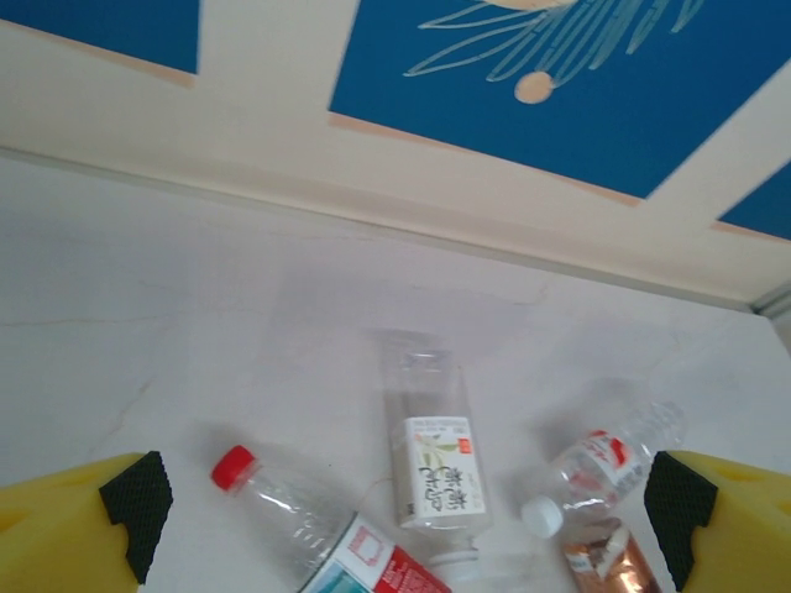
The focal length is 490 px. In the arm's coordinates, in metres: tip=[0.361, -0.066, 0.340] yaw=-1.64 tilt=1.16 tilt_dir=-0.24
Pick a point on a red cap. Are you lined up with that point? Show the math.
Red cap: pixel (237, 460)
Going straight down, the gripper lands: below the picture
Offset right in the picture ≈ -0.021 m
Offset up in the picture ≈ 0.097 m
Picture right, in the arm's axes = (cos(yaw), sin(yaw)) = (cos(-1.64), sin(-1.64)) = (-0.069, -0.998)
Picture up, in the arm's axes = (-sin(yaw), cos(yaw)) = (0.998, -0.069)
Move = offset right × picture right + offset up × picture up = -0.021 × (-0.069, -0.998) + 0.097 × (0.998, -0.069) = (0.098, 0.014) m
New position = tip + move = (0.361, -0.066) + (0.098, 0.014) = (0.459, -0.052) m
Distance to move = √(0.098² + 0.014²) = 0.099 m
Lined up (within 0.02 m)? 0.099 ≥ 0.02, so no
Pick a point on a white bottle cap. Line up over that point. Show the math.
White bottle cap: pixel (541, 513)
Going straight down, the gripper lands: below the picture
Offset right in the picture ≈ 0.231 m
Offset up in the picture ≈ 0.082 m
Picture right, in the arm's axes = (cos(yaw), sin(yaw)) = (cos(-1.64), sin(-1.64)) = (-0.069, -0.998)
Picture up, in the arm's axes = (-sin(yaw), cos(yaw)) = (0.998, -0.069)
Move = offset right × picture right + offset up × picture up = 0.231 × (-0.069, -0.998) + 0.082 × (0.998, -0.069) = (0.066, -0.236) m
New position = tip + move = (0.361, -0.066) + (0.066, -0.236) = (0.427, -0.302) m
Distance to move = √(0.066² + (-0.236)²) = 0.245 m
Lined up before moving (within 0.02 m)? 0.245 ≥ 0.02, so no
